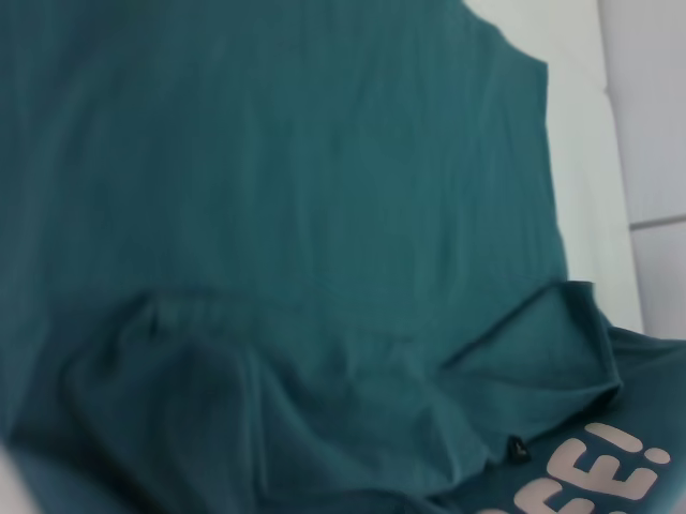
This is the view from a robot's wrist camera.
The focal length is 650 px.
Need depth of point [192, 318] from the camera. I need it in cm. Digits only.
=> 25
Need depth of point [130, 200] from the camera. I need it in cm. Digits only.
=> 24
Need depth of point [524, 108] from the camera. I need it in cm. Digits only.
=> 58
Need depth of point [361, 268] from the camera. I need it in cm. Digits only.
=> 35
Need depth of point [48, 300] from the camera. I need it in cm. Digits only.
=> 21
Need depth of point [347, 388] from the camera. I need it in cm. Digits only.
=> 32
